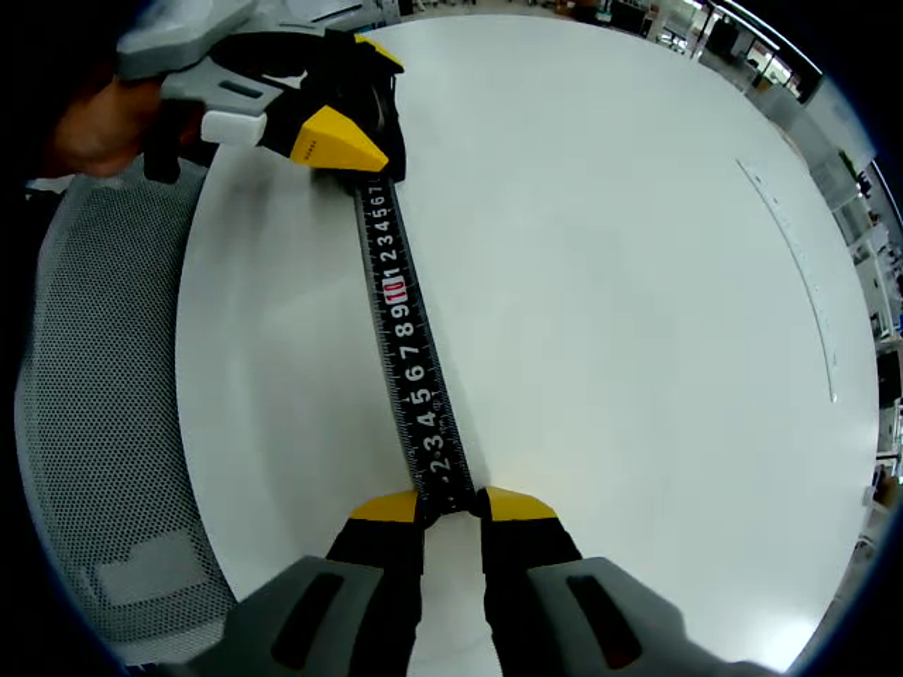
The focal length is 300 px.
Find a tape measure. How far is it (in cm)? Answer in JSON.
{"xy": [421, 408], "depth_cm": 11.8}
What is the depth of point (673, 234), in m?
0.148
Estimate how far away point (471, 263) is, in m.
0.147
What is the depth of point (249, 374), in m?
0.141
